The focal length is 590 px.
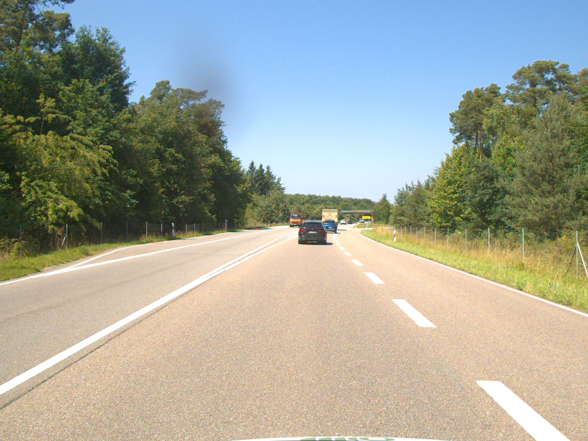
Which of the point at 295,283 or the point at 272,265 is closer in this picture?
the point at 295,283

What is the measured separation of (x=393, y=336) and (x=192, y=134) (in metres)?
63.1

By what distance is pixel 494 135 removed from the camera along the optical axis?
56.1 m

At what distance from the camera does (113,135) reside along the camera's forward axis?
3730 cm

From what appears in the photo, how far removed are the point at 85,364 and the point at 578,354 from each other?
5592 millimetres

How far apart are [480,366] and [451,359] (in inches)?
13.9

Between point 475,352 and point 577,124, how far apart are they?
42406 mm

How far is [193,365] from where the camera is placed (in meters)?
6.31

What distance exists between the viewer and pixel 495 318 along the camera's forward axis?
9639mm

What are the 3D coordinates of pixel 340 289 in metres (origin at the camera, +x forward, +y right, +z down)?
(13.14, 1.04, 1.45)

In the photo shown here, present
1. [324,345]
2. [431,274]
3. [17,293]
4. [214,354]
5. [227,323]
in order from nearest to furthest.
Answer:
[214,354] < [324,345] < [227,323] < [17,293] < [431,274]

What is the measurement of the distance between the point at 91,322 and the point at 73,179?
25.4m

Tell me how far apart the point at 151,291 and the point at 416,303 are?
5405 millimetres

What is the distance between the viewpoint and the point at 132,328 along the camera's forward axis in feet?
27.1

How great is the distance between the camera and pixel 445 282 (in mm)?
15142

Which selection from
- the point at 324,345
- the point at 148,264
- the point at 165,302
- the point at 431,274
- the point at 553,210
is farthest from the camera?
the point at 553,210

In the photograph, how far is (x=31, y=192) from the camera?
29.8 meters

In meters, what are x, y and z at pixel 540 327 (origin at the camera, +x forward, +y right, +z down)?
(8.80, 3.69, 1.53)

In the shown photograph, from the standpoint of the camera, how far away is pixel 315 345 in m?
7.17

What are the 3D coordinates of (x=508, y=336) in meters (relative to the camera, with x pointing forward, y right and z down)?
(8.11, 2.96, 1.53)

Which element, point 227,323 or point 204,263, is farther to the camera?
point 204,263

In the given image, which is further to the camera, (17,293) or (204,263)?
(204,263)

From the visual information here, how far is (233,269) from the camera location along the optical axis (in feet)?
58.5
